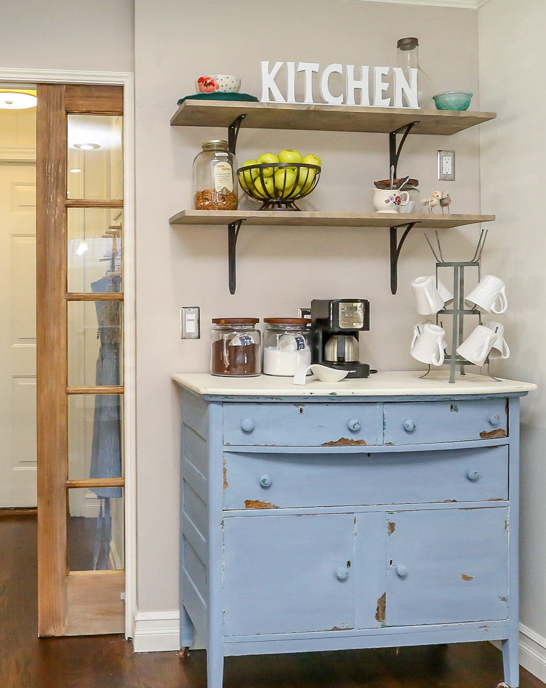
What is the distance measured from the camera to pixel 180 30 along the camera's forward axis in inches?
103

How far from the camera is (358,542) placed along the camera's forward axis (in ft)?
6.97

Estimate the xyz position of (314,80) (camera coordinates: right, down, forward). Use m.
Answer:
(0.15, -0.96, 2.68)

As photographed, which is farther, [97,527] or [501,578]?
[97,527]

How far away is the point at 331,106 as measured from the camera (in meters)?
2.42

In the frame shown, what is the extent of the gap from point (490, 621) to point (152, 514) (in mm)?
1193

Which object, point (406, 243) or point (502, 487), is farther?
point (406, 243)

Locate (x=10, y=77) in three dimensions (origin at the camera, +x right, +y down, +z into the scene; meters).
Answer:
(-0.93, -0.94, 2.62)

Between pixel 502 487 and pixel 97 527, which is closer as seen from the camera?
pixel 502 487

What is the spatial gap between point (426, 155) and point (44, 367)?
5.35ft

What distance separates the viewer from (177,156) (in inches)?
103

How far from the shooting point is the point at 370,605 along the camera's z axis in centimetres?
213

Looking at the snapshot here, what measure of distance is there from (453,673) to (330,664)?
0.41 m

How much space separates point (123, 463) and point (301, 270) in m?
0.98

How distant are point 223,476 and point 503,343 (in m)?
1.01

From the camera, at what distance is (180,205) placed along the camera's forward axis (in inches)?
103

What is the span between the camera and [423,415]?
2139 mm

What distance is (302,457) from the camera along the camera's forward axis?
6.90 ft

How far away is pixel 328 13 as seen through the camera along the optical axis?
2.70m

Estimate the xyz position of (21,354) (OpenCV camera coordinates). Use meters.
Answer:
(-1.57, 0.07, 4.59)

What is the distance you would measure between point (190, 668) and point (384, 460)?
1.00 m
